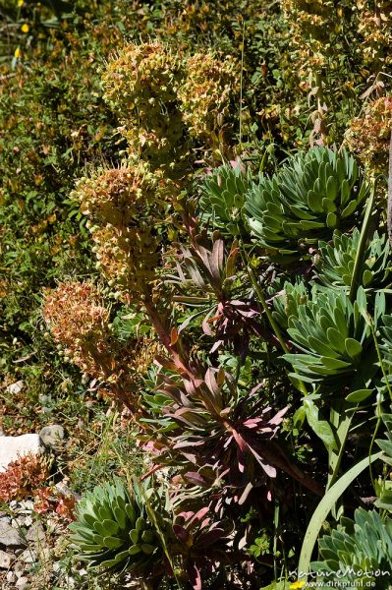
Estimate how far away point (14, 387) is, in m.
5.172
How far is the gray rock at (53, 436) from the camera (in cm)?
466.8
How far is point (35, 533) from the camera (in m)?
4.043
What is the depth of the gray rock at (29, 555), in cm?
391.9
